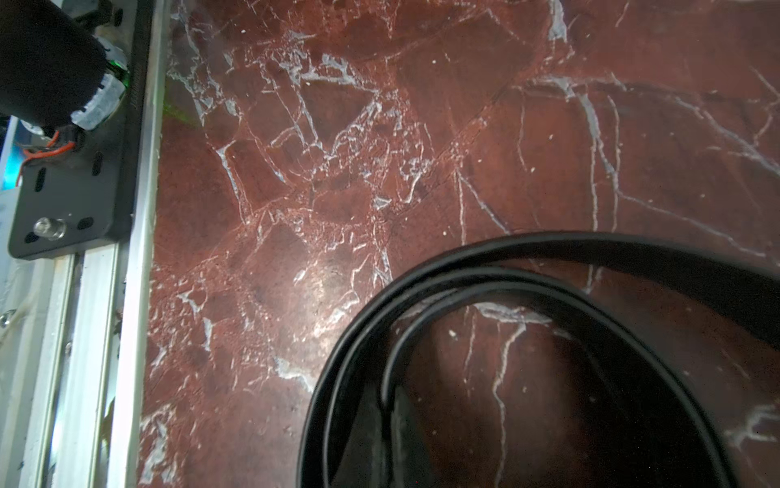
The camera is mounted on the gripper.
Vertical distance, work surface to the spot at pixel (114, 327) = 0.0 inches
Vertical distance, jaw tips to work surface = 0.8 inches
